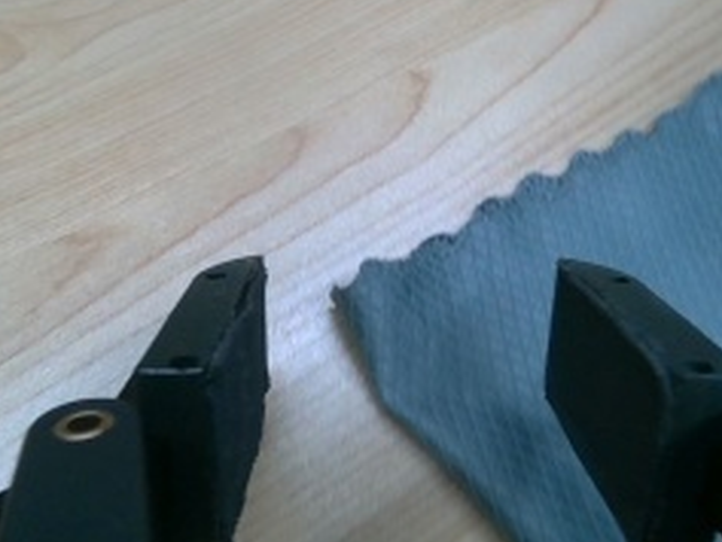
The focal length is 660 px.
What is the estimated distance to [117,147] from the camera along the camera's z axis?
13.8 cm

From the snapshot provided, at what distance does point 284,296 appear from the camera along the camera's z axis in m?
0.124

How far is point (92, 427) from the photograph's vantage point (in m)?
0.065

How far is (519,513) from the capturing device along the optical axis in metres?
0.107

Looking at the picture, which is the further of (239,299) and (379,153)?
(379,153)

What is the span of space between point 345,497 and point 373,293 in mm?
36

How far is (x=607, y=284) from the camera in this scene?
87mm

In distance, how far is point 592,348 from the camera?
0.084 metres

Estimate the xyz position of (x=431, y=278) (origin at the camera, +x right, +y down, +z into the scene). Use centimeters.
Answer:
(1.3, 0.1, 12.7)

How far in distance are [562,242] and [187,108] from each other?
0.085 meters

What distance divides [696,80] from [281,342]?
0.121 metres

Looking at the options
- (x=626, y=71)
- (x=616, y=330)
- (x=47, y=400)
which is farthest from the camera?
(x=626, y=71)

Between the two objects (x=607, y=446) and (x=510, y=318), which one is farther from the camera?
(x=510, y=318)

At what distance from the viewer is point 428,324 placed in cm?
12.2

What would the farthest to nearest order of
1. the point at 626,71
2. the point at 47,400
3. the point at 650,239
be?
the point at 626,71
the point at 650,239
the point at 47,400

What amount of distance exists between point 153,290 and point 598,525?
3.38 inches

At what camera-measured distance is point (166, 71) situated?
0.492ft

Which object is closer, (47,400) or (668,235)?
(47,400)

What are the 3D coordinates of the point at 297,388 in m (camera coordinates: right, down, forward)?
(-0.011, 0.021, 0.115)

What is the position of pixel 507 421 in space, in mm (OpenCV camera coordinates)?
(24, 25, 108)

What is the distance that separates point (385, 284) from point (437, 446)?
3.1 cm

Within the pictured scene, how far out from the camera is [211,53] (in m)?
0.154
